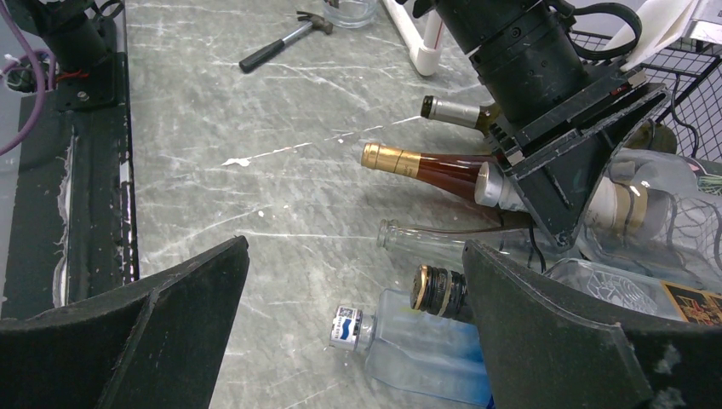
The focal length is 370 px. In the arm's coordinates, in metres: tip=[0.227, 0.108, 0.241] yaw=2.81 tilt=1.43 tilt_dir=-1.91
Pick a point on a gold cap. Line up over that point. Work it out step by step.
Gold cap: at (389, 159)
Going straight down, the gripper lands at: (348, 339)
Error right in the image ~ 0.039 m
Error up in the image ~ 0.188 m
Image right, in the arm's axes = (cos(yaw), sin(yaw)) = (cos(2.81), sin(2.81)) = (-0.946, 0.326)
Image up, in the arm's axes = (-sin(yaw), cos(yaw)) = (-0.326, -0.946)
Move = error right * image right + error up * image up = 0.039 * (-0.946, 0.326) + 0.188 * (-0.326, -0.946) = (-0.098, -0.165) m
New position = tip + move = (0.227, 0.108) + (-0.098, -0.165) = (0.129, -0.057) m
Distance to move = sqrt((-0.098)**2 + (-0.165)**2) = 0.192 m
Lined up before the move (within 0.02 m)? 0.192 >= 0.02, so no
